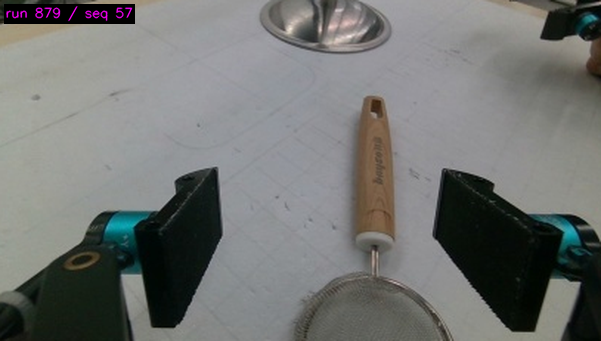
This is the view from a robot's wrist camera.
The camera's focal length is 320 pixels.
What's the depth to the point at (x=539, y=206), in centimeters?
About 21.4 cm.
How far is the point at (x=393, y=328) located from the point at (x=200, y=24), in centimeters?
About 33.5 cm.
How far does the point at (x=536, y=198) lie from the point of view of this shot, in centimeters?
About 21.8 cm.
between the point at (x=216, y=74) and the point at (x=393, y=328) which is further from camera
The point at (x=216, y=74).
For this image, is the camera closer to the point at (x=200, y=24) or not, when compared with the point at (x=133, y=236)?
No.
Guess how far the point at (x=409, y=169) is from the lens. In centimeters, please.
About 22.6 cm.
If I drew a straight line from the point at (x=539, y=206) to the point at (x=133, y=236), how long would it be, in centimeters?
About 24.4 cm.
